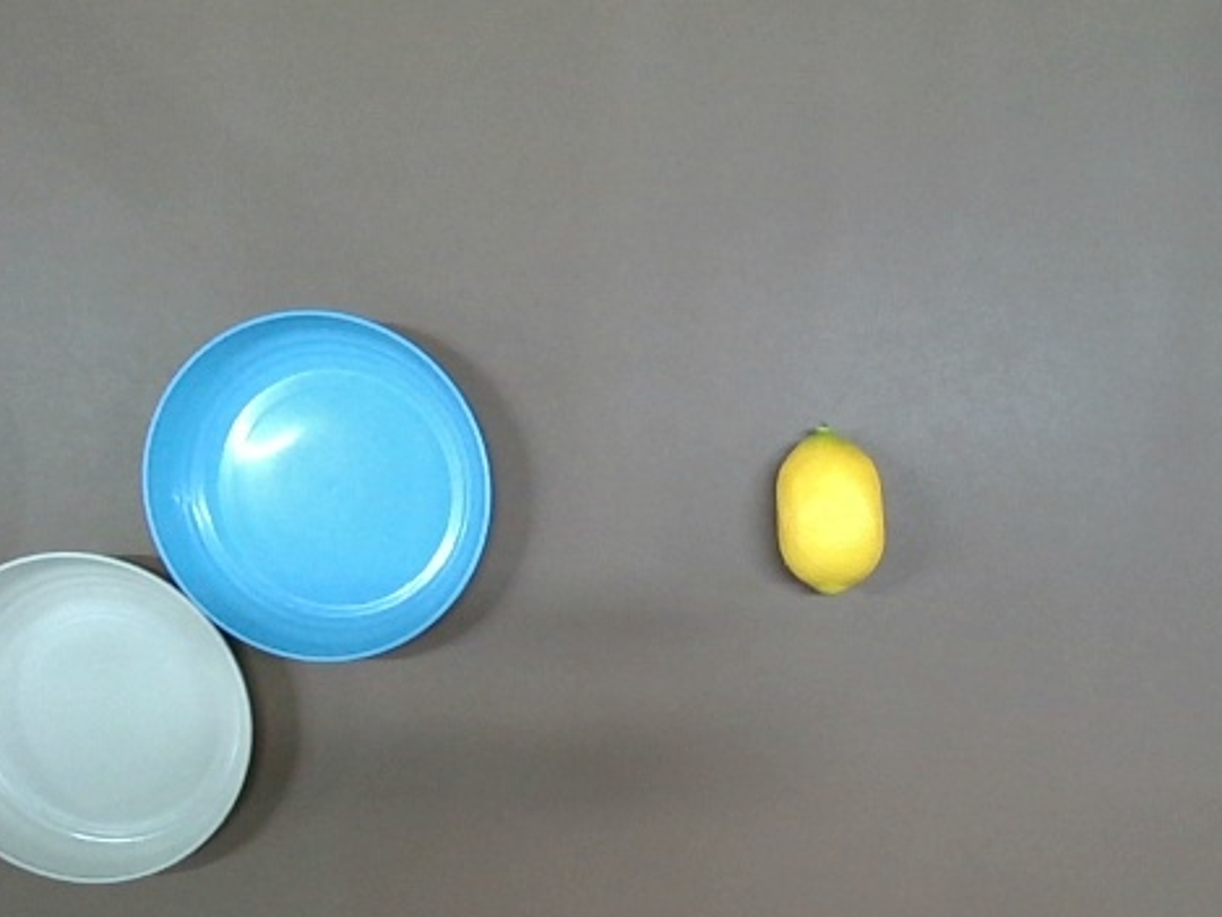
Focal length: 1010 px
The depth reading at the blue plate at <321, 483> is 578 mm.
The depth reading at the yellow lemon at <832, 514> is 531 mm.
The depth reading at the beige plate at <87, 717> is 592 mm.
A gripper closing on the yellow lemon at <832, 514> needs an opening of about 59 mm.
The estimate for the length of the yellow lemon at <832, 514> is 91 mm.
